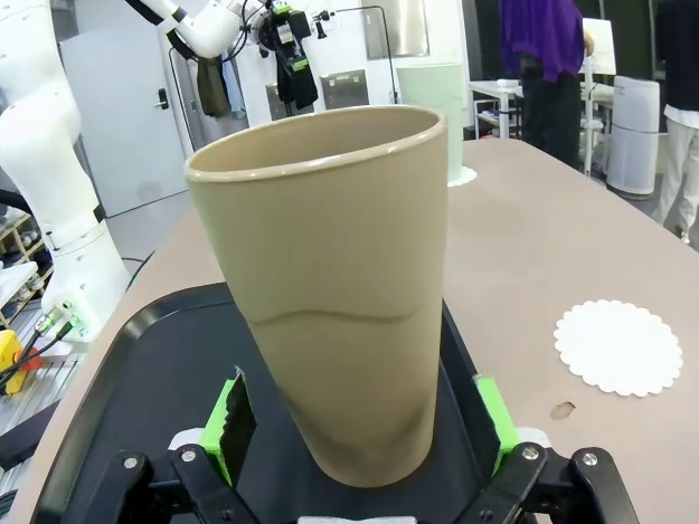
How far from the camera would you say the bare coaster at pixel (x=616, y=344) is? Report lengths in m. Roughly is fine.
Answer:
0.23 metres
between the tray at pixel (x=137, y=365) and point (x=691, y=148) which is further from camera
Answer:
point (x=691, y=148)
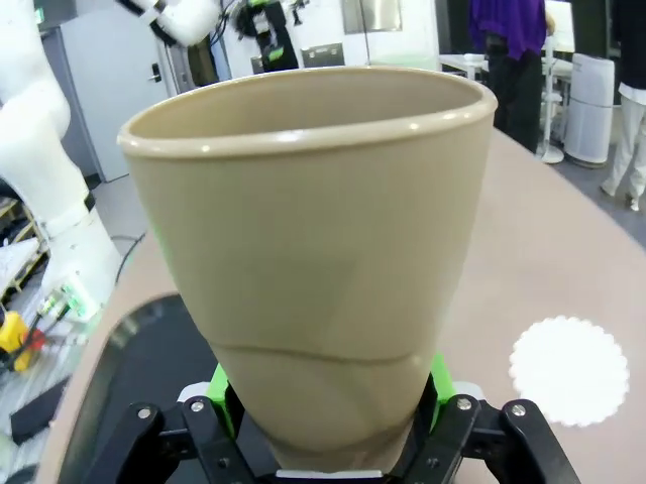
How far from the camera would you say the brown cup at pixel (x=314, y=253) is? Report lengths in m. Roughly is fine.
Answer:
0.06 metres
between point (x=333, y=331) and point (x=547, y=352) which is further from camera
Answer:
point (x=547, y=352)
